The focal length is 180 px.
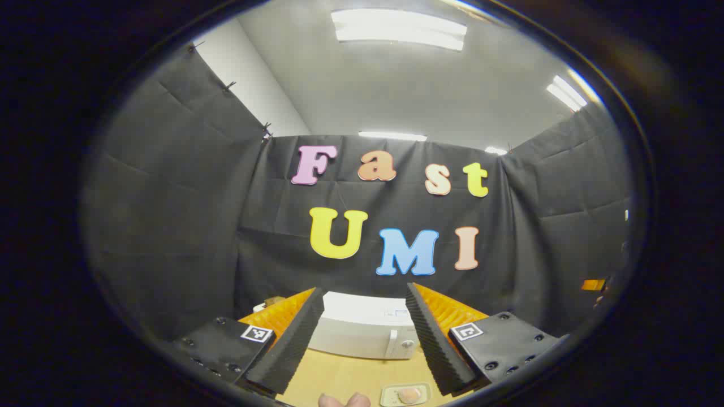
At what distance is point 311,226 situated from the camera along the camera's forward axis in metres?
1.065

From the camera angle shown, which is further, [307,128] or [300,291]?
[307,128]

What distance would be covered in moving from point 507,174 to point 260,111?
264.7 cm

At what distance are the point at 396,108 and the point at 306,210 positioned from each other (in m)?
2.201

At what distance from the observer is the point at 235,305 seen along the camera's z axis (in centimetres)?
79.3

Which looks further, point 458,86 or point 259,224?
point 458,86

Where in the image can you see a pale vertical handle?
[391, 343]

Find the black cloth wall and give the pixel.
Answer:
[169,226]

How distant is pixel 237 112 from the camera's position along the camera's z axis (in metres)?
1.013

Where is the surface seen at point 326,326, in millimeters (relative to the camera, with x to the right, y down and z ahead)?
(-132, 492, 507)

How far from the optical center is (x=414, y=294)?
0.131 metres

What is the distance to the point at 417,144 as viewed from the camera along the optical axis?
1.314 m

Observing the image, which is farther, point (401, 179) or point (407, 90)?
point (407, 90)

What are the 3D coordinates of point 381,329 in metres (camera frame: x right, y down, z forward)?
(0.065, 0.481, 0.485)

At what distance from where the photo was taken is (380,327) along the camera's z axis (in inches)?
19.24

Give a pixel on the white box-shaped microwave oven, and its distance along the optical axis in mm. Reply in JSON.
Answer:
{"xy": [365, 328], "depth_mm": 493}

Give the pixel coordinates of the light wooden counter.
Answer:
[350, 376]

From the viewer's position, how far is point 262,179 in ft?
3.755

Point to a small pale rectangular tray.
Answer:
(404, 394)

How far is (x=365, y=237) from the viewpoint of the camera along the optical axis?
1.072 meters

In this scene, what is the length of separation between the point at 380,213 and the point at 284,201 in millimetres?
636

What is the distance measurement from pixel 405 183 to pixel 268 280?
1.150 meters
